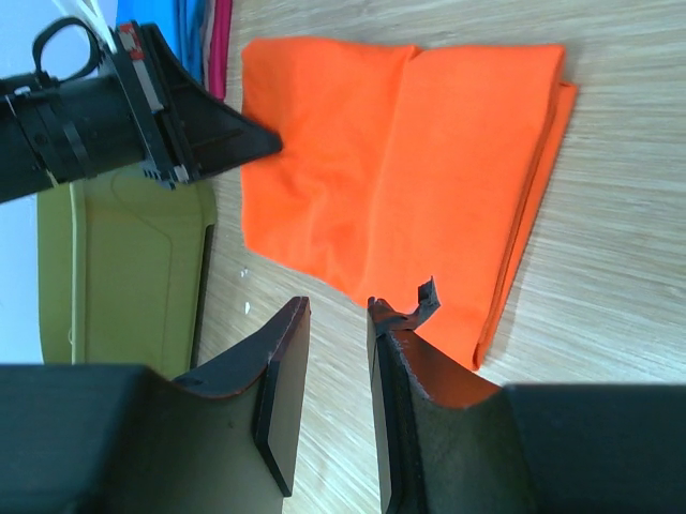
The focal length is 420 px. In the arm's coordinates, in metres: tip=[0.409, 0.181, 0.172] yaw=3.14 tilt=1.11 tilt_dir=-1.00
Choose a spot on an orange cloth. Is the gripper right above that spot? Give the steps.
Orange cloth: pixel (408, 176)
Going straight down, the gripper lands at: (528, 283)
Gap right in the image ≈ -0.067 m
Gap up in the image ≈ 0.070 m
Image right, in the arm's axes = (cos(yaw), sin(yaw)) = (cos(3.14), sin(3.14)) = (-1.000, 0.002)
Image up, in the arm's axes = (-sin(yaw), cos(yaw)) = (-0.002, -1.000)
Move = gap right × image right + gap up × image up = -0.067 × (-1.000, 0.002) + 0.070 × (-0.002, -1.000) = (0.067, -0.070) m
Target = tip + move = (0.409, 0.181) + (0.067, -0.070) = (0.476, 0.111) m
Distance to move = √(0.067² + (-0.070)²) = 0.097 m
Lined up (within 0.02 m)? 0.097 ≥ 0.02, so no
